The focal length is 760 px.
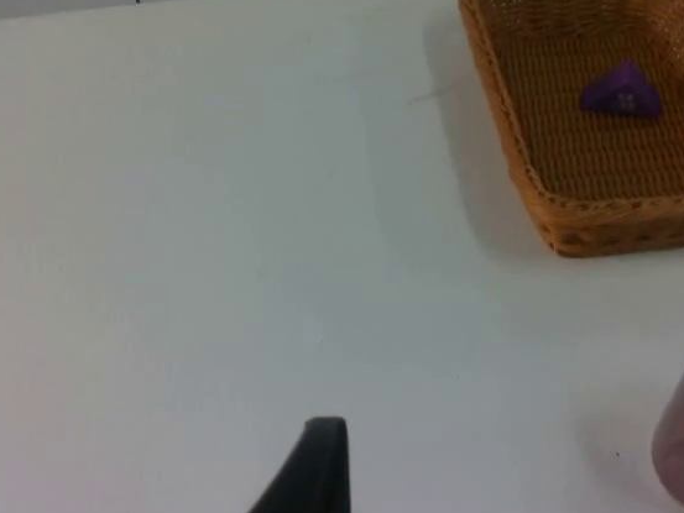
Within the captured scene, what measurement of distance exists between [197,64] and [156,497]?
0.402m

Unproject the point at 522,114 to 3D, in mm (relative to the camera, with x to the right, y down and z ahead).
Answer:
(145, -114, 606)

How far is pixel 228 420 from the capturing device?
0.446 meters

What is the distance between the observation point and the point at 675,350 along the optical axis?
1.518 feet

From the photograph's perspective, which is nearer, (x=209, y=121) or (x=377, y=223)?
(x=377, y=223)

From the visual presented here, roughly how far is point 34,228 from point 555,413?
1.252ft

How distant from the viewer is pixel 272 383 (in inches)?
18.16

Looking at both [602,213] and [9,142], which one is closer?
[602,213]

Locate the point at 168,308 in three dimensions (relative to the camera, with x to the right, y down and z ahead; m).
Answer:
(-0.113, 0.034, 0.503)

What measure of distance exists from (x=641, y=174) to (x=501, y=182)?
10.0cm

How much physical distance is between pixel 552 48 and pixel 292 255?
1.029 ft

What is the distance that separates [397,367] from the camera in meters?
0.464

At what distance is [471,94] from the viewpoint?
63.7 centimetres

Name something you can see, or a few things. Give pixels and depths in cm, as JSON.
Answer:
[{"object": "basket", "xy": [635, 211], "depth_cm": 45.6}, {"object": "block", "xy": [621, 92], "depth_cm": 58.1}]

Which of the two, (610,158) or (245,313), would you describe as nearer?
(245,313)

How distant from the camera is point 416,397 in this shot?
0.450m

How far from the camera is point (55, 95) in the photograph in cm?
66.0

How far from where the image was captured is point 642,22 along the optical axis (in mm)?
661
